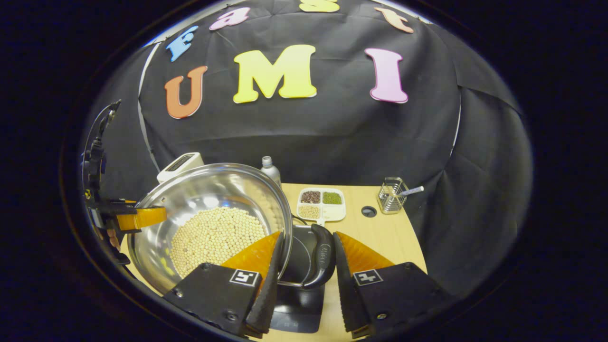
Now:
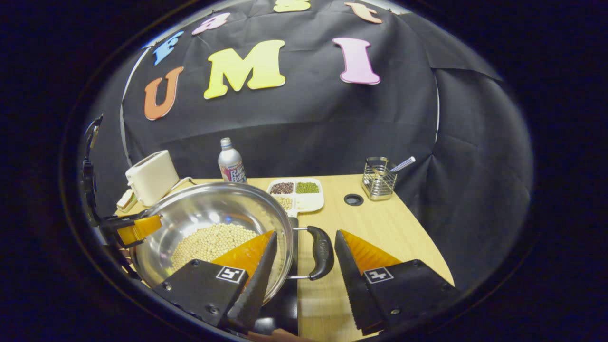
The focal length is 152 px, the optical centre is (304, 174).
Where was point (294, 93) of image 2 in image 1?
[325, 106]
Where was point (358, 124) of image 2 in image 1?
[381, 139]
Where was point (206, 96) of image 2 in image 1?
[236, 100]
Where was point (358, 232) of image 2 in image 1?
[367, 240]
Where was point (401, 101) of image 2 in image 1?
[423, 119]
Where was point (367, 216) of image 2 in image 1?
[378, 227]
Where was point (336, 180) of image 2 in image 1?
[356, 192]
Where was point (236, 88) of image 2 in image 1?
[267, 95]
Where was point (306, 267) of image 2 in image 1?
hidden
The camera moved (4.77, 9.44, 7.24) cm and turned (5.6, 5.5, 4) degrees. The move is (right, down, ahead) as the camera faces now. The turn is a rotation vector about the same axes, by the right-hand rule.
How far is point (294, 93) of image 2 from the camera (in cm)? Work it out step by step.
In image 1: (325, 106)
Lens distortion: too large to triangulate
Depth ≈ 50.0 cm
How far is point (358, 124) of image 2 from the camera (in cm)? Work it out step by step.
In image 1: (381, 139)
Lens distortion: too large to triangulate
Depth ≈ 55.1 cm
